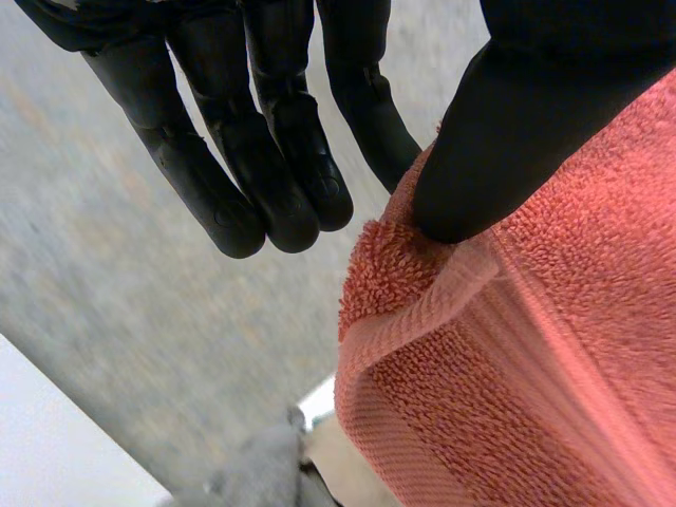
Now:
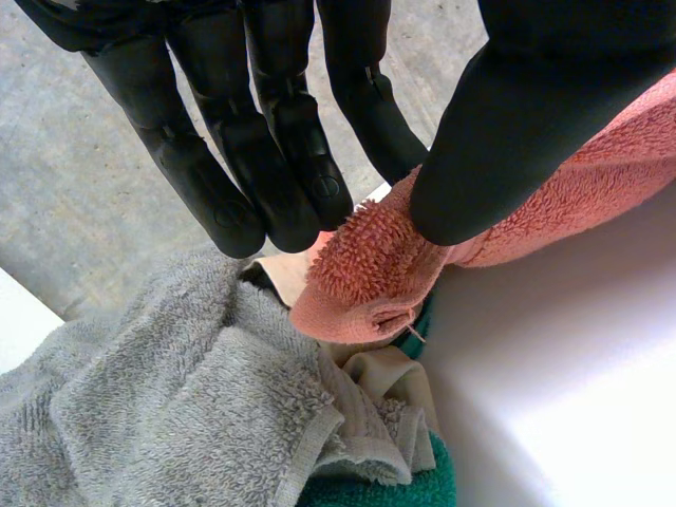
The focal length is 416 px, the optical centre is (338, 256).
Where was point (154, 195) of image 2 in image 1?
[206, 346]
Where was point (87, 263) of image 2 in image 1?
[146, 400]
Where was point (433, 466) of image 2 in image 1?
out of view
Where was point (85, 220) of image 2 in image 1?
[151, 369]
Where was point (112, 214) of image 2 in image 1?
[172, 363]
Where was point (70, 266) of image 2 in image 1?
[136, 406]
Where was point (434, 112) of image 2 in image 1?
hidden
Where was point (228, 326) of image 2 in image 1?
out of view
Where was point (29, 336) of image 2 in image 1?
[101, 469]
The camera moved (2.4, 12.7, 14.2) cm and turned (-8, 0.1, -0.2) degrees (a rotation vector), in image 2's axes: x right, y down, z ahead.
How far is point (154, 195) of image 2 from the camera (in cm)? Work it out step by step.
Match in image 1: (206, 346)
Lens distortion: small
Corrected for the turn = (206, 346) rotated by (8, -0.1, 0.2) degrees = (208, 286)
Shift in y = 286 - 195 = 91 px
Pixels from centre = 286 - 256 = 30 px
Depth = (focal length * move down - pixels from centre * move ahead) / shift = (416 * 12.7 - 30 * 14.2) / 91 = (5283.2 - 426) / 91 = 4857.2 / 91 = 53.4 cm
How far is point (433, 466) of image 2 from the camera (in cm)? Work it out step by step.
Match in image 1: out of view, so can't triangulate
Depth by eye ~ 16.9 cm
